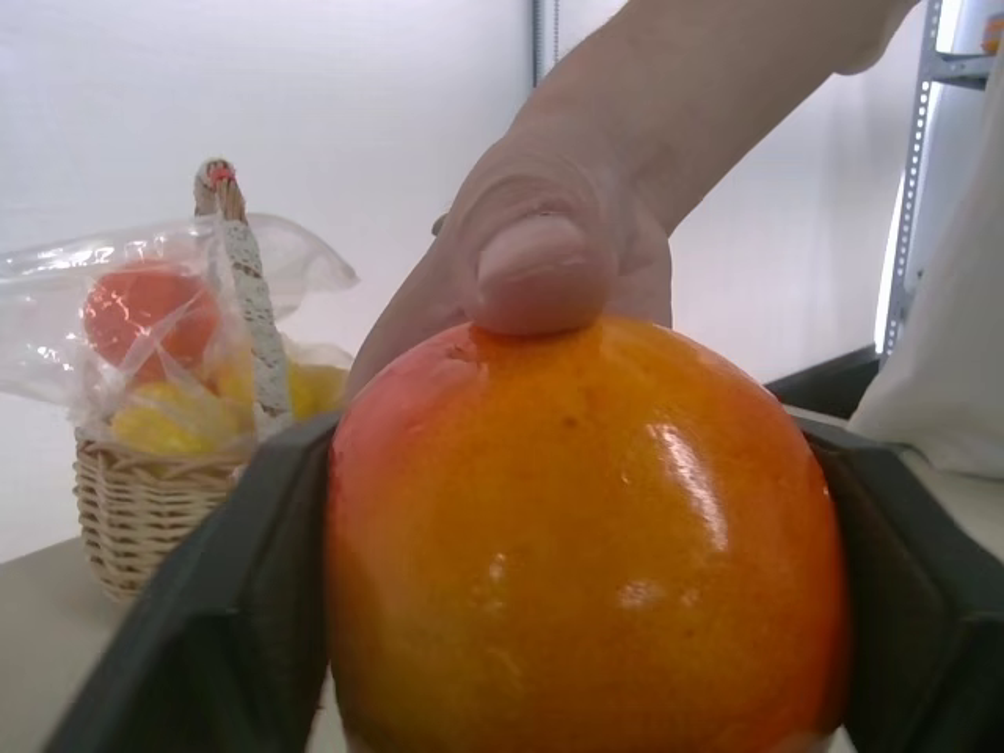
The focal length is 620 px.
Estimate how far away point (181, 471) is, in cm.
35.2
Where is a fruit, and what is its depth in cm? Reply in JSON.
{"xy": [584, 540], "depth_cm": 6.3}
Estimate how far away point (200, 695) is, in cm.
6.1
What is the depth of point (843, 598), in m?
0.069
